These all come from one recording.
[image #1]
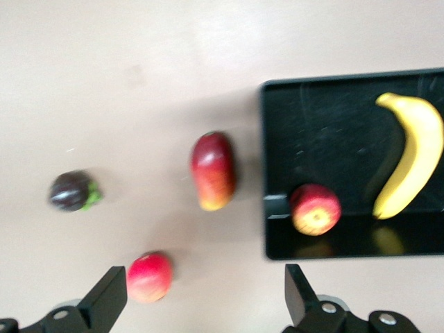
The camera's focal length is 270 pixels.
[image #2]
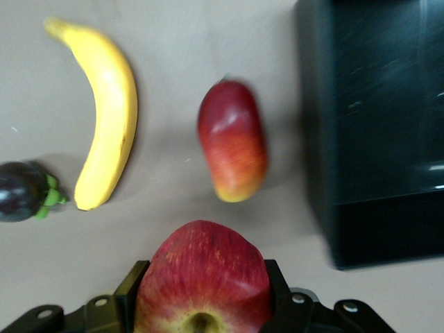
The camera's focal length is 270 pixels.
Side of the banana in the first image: right.
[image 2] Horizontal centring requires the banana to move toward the right.
